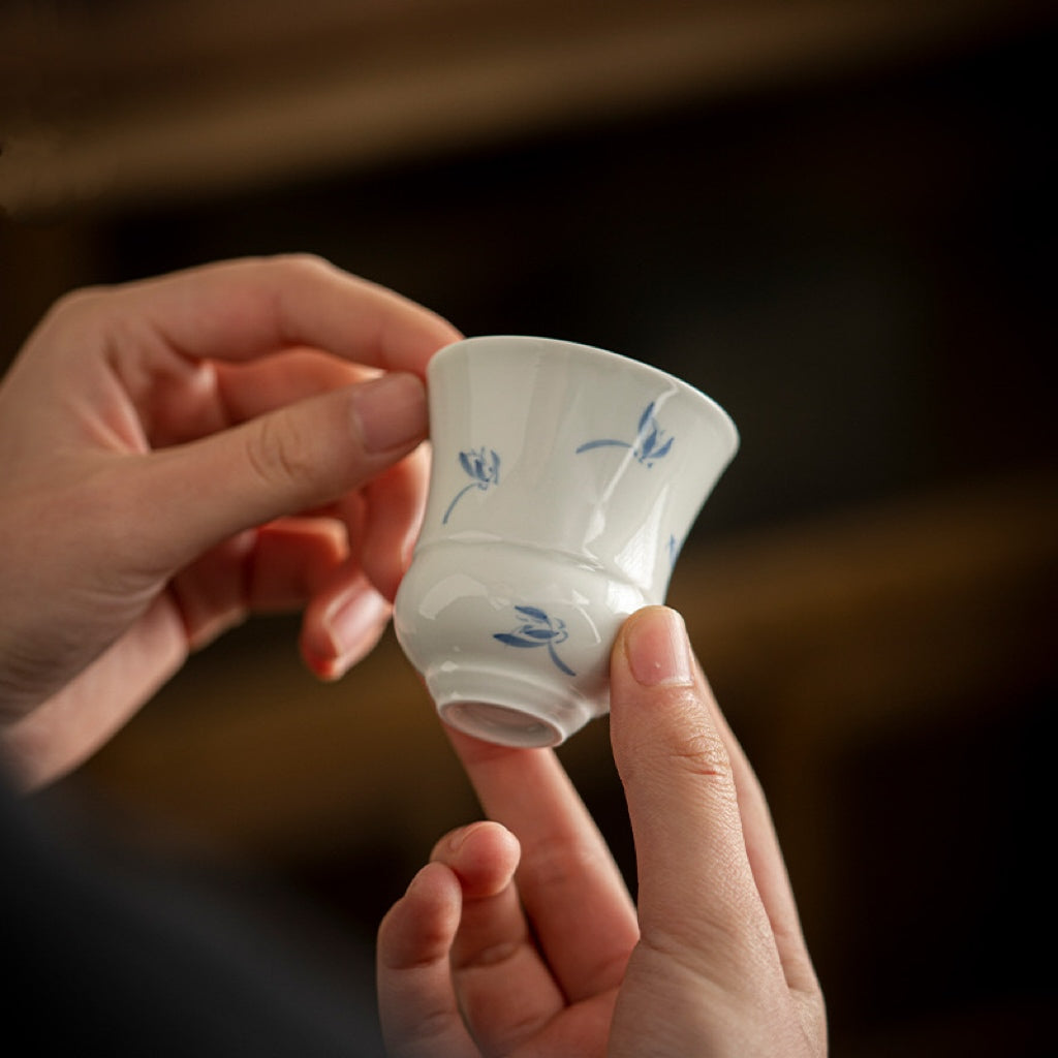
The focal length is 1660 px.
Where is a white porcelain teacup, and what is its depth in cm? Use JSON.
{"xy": [546, 527], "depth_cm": 27.2}
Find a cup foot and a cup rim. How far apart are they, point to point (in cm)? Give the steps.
Cup foot: pixel (507, 707), depth ≈ 28.0 cm
Cup rim: pixel (604, 358), depth ≈ 26.8 cm
Offset across the image ≈ 6.0 cm
Depth offset = 28.0 - 26.8 = 1.2 cm
Straight-line distance = √(offset across the image² + depth offset²) = √(6.0² + 1.2²) = 6.1 cm
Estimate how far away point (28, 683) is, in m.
0.343
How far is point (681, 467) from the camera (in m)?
0.282
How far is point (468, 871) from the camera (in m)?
0.295
